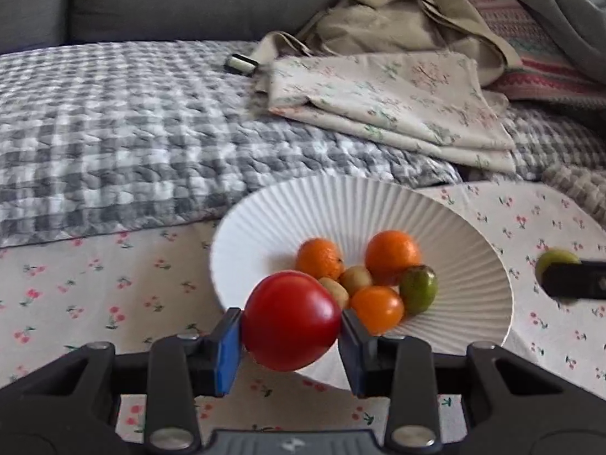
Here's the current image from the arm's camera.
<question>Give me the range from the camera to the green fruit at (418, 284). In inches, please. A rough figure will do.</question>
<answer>11in</answer>
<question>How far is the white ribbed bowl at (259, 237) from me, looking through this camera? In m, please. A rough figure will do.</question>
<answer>0.31m</answer>
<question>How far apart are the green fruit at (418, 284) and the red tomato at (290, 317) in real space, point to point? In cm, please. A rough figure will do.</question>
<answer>16cm</answer>
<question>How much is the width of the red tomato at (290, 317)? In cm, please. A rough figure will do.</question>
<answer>3cm</answer>
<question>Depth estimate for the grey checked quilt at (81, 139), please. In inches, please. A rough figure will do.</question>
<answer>13in</answer>
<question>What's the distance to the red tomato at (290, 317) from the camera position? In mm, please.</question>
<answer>135mm</answer>
